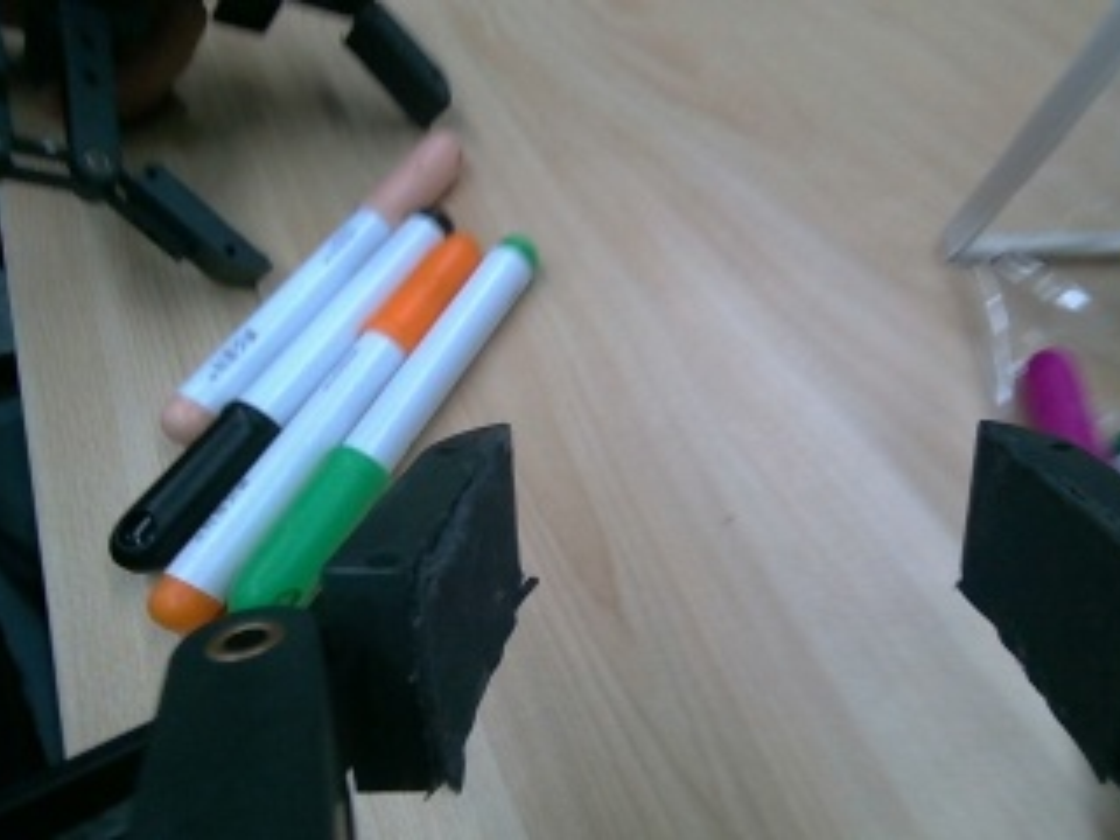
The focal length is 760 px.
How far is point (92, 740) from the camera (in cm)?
16.8
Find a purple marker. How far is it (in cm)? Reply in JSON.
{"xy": [1051, 393], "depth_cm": 21.7}
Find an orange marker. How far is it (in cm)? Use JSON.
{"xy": [187, 603], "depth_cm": 17.3}
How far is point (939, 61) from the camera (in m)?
0.330
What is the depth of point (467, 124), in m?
0.291
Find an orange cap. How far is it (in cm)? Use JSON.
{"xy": [407, 313], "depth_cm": 21.9}
